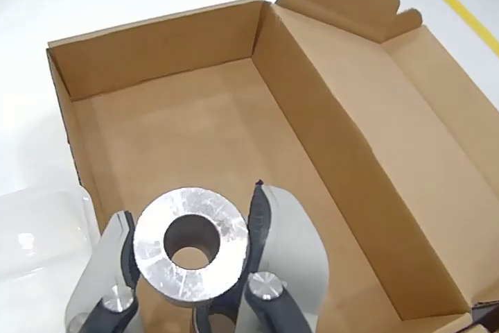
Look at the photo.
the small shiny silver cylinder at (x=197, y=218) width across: 39 mm
